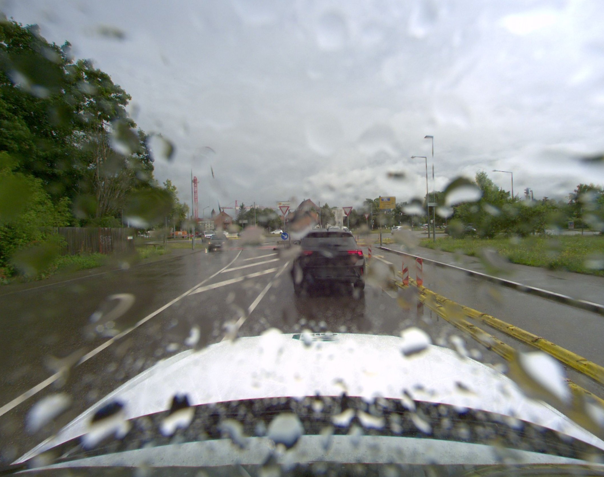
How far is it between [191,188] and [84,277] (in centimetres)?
2488

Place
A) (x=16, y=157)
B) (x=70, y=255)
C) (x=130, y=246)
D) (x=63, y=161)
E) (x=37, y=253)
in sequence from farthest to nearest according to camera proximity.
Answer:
(x=130, y=246) → (x=63, y=161) → (x=16, y=157) → (x=70, y=255) → (x=37, y=253)

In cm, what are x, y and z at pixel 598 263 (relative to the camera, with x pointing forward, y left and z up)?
(731, -818, -68)

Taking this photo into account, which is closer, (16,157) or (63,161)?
(16,157)

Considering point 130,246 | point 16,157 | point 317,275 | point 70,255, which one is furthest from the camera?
point 130,246

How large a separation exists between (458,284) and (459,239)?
16.0m

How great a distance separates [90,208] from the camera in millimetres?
19065

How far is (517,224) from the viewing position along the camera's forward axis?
2322cm

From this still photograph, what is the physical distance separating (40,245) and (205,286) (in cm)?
820

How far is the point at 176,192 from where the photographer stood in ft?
124

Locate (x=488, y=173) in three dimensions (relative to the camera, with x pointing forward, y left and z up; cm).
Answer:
(2338, -1640, 560)

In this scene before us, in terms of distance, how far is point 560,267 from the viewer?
7956 mm

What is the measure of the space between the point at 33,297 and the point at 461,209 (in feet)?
93.6

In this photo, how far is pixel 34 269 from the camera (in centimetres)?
1055

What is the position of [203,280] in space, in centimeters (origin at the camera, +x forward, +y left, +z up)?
(899, 314, -133)

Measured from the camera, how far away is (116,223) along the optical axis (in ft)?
56.9

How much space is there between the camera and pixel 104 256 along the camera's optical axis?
597 inches

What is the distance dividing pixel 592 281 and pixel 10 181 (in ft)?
63.8

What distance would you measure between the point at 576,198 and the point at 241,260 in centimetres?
9540

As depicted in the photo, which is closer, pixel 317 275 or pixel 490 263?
pixel 317 275

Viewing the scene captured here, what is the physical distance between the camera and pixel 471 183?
958 inches

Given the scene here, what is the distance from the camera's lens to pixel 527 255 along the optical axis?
977 centimetres

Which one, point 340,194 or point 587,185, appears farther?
point 587,185
